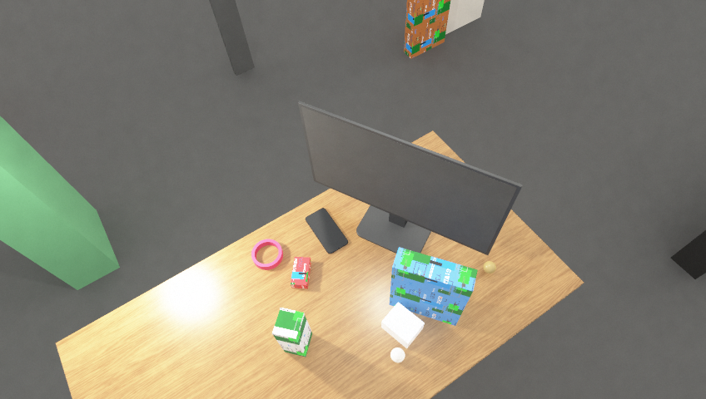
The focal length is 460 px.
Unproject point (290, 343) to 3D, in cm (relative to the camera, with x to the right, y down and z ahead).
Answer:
(-16.3, 37.6, 120.0)

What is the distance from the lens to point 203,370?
129.4 cm

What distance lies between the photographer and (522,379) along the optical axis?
203.8 cm

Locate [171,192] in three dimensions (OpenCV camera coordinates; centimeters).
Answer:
(-104.1, -4.1, 264.1)

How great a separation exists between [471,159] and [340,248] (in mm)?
1463

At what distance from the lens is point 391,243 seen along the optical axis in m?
1.465

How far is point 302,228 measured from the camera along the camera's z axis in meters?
1.519

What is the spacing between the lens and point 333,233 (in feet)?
4.902

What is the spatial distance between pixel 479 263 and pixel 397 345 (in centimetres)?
36.2

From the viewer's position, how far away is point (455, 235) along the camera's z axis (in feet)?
4.439

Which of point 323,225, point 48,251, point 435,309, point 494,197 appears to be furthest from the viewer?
point 48,251

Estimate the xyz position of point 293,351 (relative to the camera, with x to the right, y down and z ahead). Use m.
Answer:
(-0.164, 0.419, 1.271)

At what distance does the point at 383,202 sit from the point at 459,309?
388mm

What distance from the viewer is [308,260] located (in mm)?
1425

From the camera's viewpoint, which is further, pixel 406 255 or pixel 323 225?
pixel 323 225

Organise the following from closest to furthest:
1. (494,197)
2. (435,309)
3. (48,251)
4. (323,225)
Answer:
1. (494,197)
2. (435,309)
3. (323,225)
4. (48,251)

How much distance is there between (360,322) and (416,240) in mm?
316

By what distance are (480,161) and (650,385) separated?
4.400 feet

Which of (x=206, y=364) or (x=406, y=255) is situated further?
(x=206, y=364)

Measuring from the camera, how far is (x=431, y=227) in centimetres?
138.3

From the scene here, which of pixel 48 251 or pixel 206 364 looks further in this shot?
pixel 48 251

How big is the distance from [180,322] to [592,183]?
223.6 centimetres

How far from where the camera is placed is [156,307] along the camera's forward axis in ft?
4.579
